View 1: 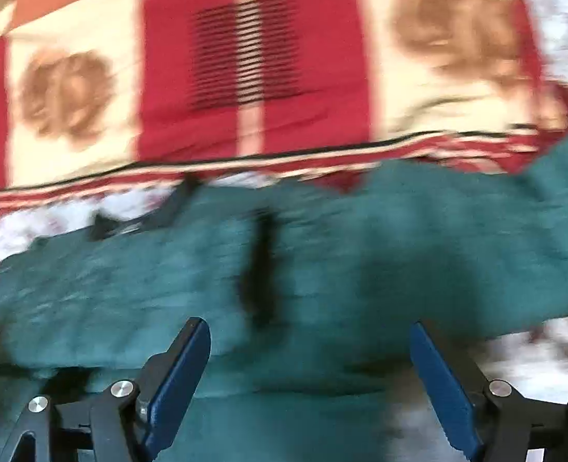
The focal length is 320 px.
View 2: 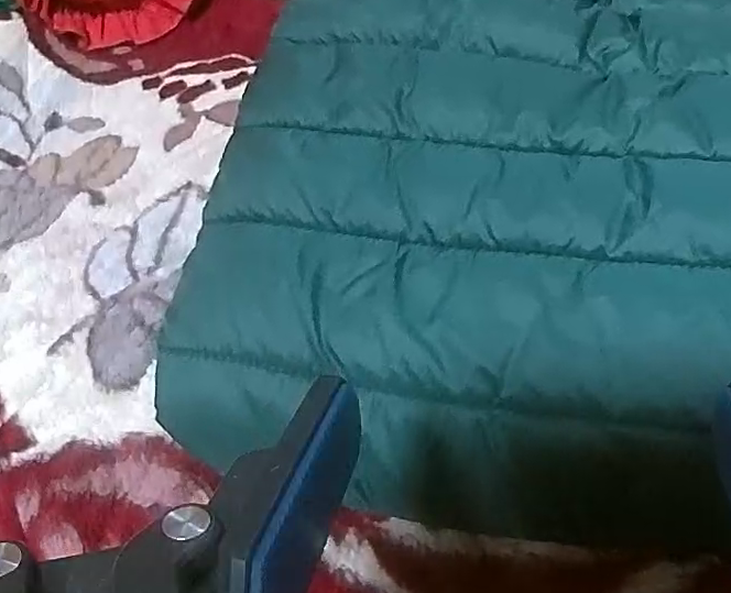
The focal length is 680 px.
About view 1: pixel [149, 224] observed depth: 12.5 inches.
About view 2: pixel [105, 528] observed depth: 9.2 inches.
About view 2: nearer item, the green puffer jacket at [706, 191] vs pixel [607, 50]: The green puffer jacket at [706, 191].
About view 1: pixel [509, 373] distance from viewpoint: 5.9 inches.
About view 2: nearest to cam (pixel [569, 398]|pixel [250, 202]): Pixel [569, 398].
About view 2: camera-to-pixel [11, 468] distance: 10.3 inches.
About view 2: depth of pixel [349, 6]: 10.1 inches.
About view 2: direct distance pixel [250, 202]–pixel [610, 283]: 4.6 inches.
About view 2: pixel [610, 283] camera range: 6.7 inches.
